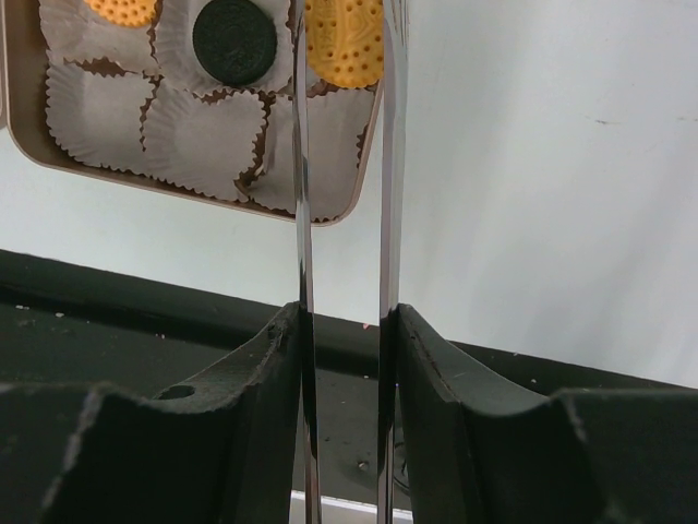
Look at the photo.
### Calculate the distance from the round orange cookie located at column 344, row 44 to the black cookie located at column 235, row 39. Use centimeters.
13.3 cm.

### How much larger is the depth of pixel column 301, row 158 than that of the round orange cookie located at column 344, row 44? Use centimeters.
11.0 cm.

### depth from camera for the black cookie located at column 235, row 39
Use centimeters.
23.6 cm.

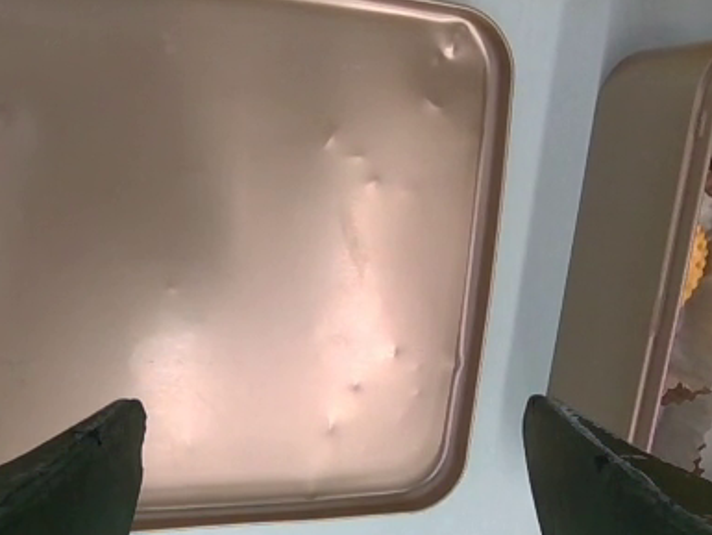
### Calculate the distance from the dented metal lid located at column 206, row 341 to pixel column 696, row 495. Use centimeters.
18.6 cm.

### depth from camera for the dented metal lid located at column 206, row 341
Use centimeters.
24.9 cm.

